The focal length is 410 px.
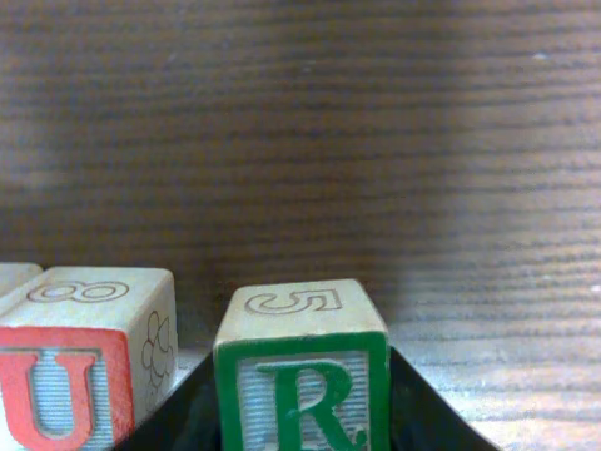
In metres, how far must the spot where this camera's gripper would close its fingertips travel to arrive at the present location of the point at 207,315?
0.025

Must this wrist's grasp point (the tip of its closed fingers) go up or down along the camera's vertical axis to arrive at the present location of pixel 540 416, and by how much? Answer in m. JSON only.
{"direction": "down", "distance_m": 0.018}

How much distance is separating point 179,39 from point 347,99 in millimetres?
38

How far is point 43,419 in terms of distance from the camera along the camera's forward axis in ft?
0.234

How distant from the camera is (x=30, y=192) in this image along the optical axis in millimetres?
91

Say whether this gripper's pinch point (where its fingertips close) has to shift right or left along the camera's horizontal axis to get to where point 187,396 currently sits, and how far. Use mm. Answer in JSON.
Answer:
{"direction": "left", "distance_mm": 18}

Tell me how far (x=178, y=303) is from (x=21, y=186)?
1.74 inches

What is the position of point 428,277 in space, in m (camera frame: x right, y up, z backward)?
(0.031, -0.013, -0.099)

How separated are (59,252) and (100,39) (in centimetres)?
4.9

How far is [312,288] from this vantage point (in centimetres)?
9.3

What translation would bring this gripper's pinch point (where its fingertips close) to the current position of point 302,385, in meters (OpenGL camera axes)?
(0.002, 0.006, 0.025)

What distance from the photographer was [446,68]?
0.088 m

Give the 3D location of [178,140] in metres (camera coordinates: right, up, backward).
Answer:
(-0.027, 0.019, -0.090)

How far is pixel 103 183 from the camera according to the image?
9.1 cm

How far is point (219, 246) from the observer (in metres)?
0.096

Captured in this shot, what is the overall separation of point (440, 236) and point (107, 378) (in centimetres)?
7.6

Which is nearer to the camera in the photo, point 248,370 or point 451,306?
point 248,370

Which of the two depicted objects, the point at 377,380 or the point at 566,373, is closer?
the point at 377,380

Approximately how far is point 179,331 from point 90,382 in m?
0.031

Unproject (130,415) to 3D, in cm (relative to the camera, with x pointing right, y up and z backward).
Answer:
(-3.0, -3.4, -7.2)

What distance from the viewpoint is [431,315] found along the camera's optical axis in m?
0.102

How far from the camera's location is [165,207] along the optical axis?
9.3cm

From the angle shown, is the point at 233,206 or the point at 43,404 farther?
the point at 233,206

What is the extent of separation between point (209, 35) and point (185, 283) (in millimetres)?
56

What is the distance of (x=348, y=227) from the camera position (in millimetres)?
96
